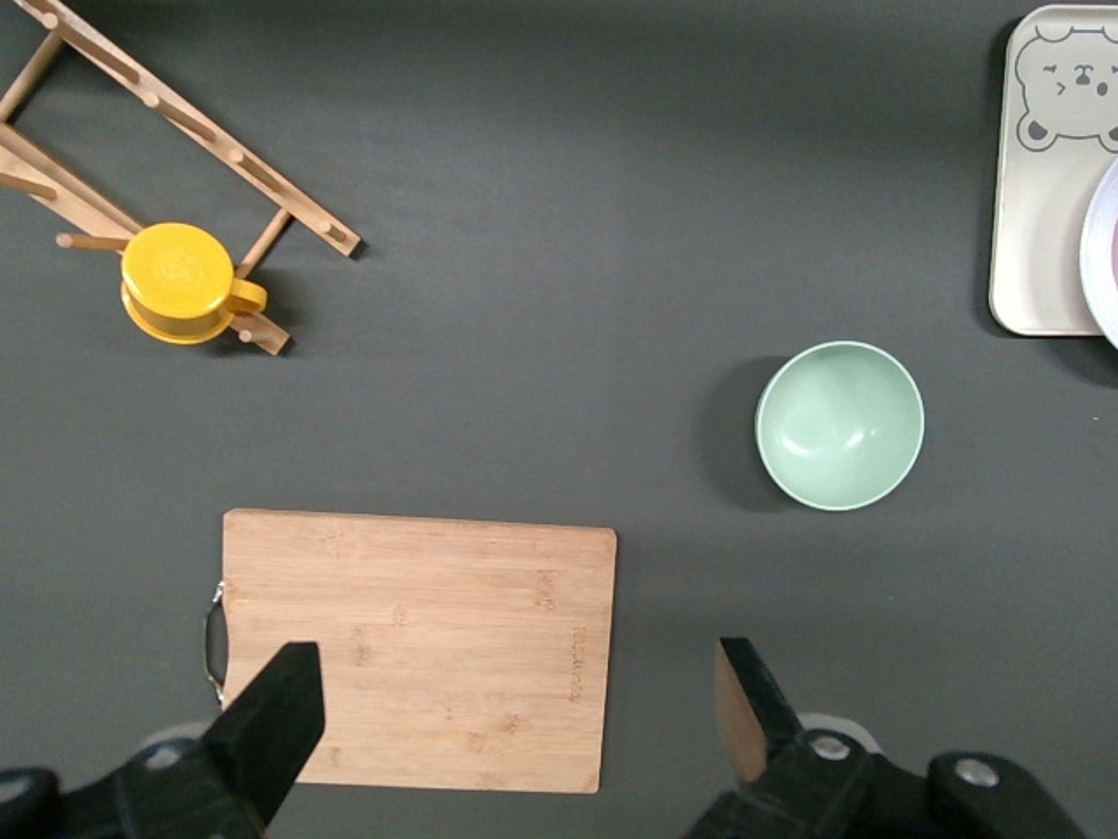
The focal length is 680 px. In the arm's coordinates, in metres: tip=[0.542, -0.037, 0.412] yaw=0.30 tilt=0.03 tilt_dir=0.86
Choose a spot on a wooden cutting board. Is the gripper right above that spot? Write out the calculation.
Wooden cutting board: at (460, 633)
Where the gripper would land: (541, 463)
Error right in the picture ≈ -0.074 m
Error up in the picture ≈ -0.144 m
Picture right, in the arm's axes = (cos(yaw), sin(yaw)) = (cos(0.30), sin(0.30)) = (0.955, 0.296)
Picture up, in the arm's axes = (-sin(yaw), cos(yaw)) = (-0.296, 0.955)
Move = error right × picture right + error up × picture up = -0.074 × (0.955, 0.296) + (-0.144) × (-0.296, 0.955) = (-0.028, -0.159) m
Target = tip + move = (0.542, -0.037) + (-0.028, -0.159) = (0.514, -0.196) m
Distance to move = √((-0.028)² + (-0.159)²) = 0.161 m
Lined up (within 0.02 m)? 0.161 ≥ 0.02, so no
